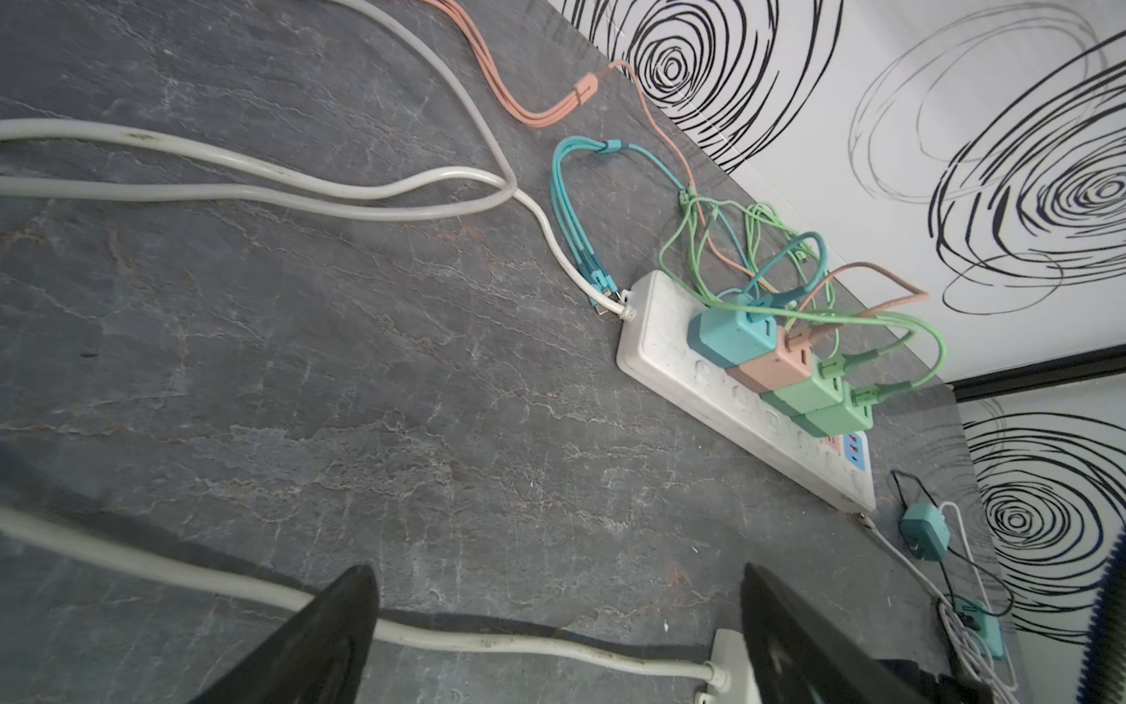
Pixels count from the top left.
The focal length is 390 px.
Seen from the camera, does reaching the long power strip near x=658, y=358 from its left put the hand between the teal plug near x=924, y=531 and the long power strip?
No
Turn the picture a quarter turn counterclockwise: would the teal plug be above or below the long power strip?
Above
